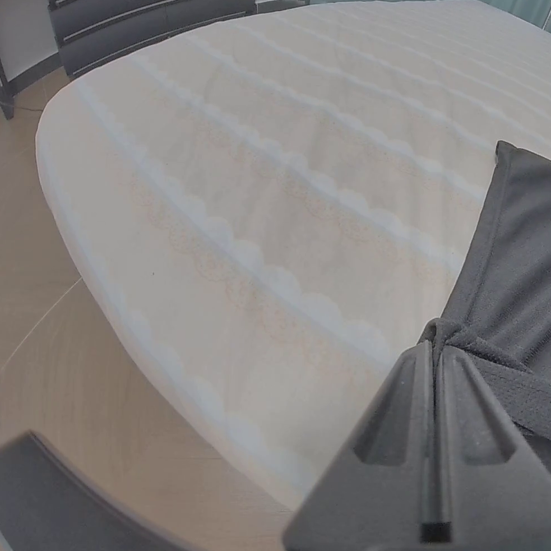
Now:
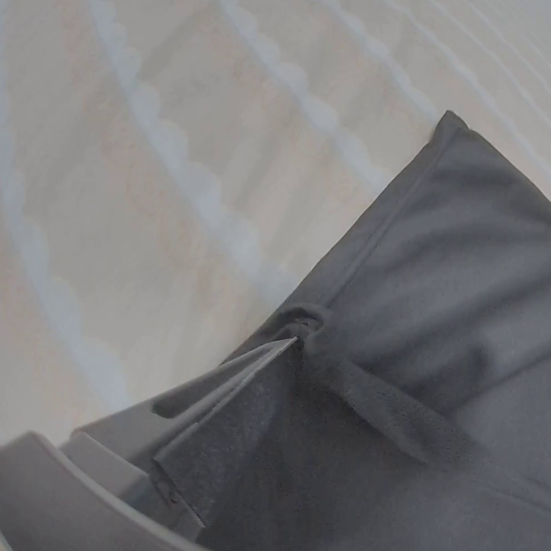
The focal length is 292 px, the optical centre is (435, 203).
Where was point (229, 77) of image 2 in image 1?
[367, 157]
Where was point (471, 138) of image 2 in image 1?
[521, 153]
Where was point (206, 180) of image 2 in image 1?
[388, 215]
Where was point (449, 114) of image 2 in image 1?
[500, 142]
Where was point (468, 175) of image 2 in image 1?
[529, 175]
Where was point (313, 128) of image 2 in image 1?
[430, 173]
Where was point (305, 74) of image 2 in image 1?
[408, 144]
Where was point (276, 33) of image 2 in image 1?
[375, 123]
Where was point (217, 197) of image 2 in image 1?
[400, 223]
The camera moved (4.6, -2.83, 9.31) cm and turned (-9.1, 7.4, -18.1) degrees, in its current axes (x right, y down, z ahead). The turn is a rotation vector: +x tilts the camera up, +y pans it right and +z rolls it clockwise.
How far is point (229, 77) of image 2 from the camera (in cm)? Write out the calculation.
Same point in image 1: (367, 157)
Lens distortion: too large to triangulate
Depth ≈ 13.2 cm
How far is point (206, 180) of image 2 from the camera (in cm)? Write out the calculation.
Same point in image 1: (388, 215)
Lens distortion: too large to triangulate
Depth ≈ 10.9 cm
